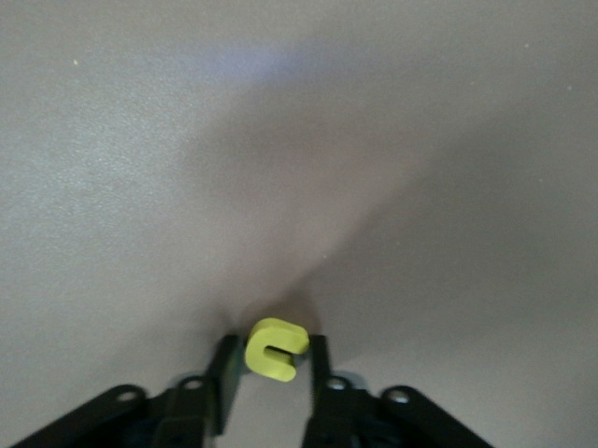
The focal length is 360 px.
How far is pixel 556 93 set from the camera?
0.141 m

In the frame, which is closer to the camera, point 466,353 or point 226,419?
point 226,419

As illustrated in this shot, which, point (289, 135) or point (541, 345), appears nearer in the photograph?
point (289, 135)

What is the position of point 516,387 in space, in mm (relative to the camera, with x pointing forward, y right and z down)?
(172, 103, 78)

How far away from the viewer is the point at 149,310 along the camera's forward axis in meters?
0.151

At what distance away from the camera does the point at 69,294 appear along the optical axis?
14.7 centimetres

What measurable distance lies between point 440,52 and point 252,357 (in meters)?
0.141

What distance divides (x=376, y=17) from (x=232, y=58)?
0.055 metres

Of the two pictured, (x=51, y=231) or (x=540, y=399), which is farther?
(x=540, y=399)

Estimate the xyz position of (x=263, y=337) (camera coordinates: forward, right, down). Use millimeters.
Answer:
(149, -16, 46)

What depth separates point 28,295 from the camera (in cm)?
14.6

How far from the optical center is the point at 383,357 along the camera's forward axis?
0.163 metres

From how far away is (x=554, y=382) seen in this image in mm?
172

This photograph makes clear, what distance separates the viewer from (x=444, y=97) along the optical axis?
139mm

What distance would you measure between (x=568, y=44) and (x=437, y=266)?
0.099 metres

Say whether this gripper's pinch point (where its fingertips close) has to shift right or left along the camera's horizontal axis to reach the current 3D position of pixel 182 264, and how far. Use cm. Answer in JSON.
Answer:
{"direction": "left", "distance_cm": 3.8}

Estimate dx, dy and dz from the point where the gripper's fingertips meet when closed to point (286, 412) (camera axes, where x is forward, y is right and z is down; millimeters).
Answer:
(3, 4, 27)

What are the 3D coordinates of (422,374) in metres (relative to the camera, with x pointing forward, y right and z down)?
(0.167, 0.056, 0.069)

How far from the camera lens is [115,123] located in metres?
0.133

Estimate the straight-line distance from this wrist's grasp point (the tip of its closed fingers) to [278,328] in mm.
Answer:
22

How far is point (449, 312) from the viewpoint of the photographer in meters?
0.160

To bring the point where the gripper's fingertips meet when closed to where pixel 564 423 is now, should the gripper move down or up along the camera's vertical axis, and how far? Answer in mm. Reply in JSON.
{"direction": "down", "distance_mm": 39}

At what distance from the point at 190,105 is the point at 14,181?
0.239ft

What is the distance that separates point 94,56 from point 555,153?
0.595 ft

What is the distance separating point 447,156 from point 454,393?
4.39 inches
